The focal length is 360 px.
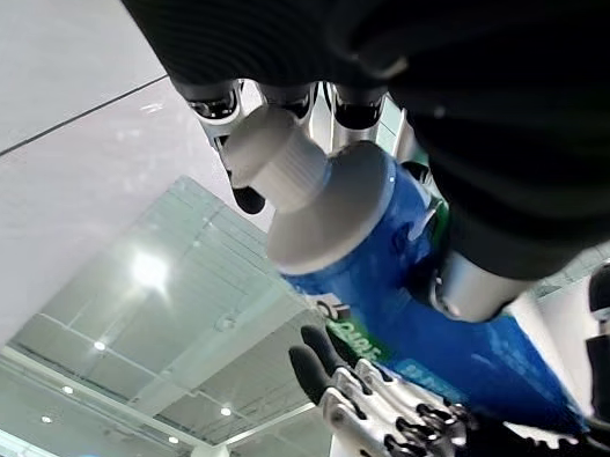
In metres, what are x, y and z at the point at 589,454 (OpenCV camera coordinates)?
(0.125, 0.100, 0.148)

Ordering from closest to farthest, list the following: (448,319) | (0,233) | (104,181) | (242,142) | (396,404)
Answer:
(242,142), (448,319), (396,404), (0,233), (104,181)

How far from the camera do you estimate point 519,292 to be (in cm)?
8.6

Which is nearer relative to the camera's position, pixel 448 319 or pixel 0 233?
pixel 448 319

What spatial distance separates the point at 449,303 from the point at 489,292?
14mm

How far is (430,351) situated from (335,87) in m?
0.101

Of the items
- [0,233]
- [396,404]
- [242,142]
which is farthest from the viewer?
[0,233]

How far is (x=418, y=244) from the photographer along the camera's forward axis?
110mm

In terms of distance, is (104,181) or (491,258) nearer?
(491,258)

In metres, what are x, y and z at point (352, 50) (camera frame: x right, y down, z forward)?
(0.008, -0.030, 0.062)

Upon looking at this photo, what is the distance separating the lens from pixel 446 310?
105 mm

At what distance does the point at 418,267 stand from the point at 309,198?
41 mm

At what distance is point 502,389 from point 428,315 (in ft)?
0.194

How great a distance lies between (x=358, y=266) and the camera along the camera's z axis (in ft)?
0.343

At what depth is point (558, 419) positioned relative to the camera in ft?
0.497

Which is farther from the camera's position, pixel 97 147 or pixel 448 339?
pixel 97 147

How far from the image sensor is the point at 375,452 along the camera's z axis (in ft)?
0.519

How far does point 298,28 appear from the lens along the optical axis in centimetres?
6.6

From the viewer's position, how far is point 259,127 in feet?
0.333

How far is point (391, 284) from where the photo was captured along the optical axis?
0.112 metres

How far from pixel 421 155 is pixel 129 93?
0.807m

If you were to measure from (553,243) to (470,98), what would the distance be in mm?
31

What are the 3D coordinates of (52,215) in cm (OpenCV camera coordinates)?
(-38.0, -1.8, 58.2)
